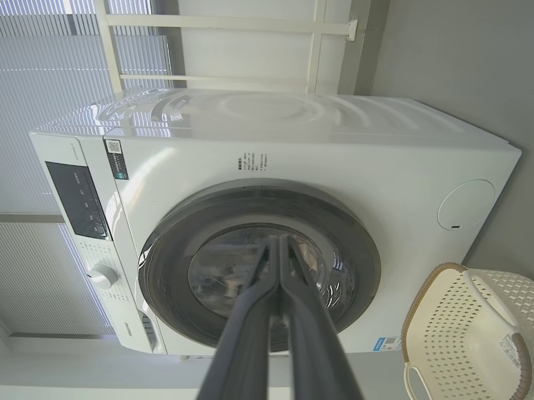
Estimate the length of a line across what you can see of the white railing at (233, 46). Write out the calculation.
Real span ≈ 79.0 cm
Opposite edges: (103, 46), (320, 46)
Apparent span = 320 - 103 = 217 px
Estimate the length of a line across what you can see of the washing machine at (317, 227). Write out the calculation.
Real span ≈ 75.9 cm
Opposite edges: (64, 216), (476, 234)
Apparent span = √((476 - 64)² + (234 - 216)²) = 412 px
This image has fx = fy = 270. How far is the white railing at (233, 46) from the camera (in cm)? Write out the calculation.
Distance = focal length · real span / apparent span = 270 · 79.0 / 217 = 98.3 cm
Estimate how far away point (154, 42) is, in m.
1.01
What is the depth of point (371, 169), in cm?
42.0
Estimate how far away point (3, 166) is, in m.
1.25
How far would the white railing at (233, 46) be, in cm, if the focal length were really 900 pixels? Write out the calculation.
Distance = focal length · real span / apparent span = 900 · 79.0 / 217 = 327.6 cm
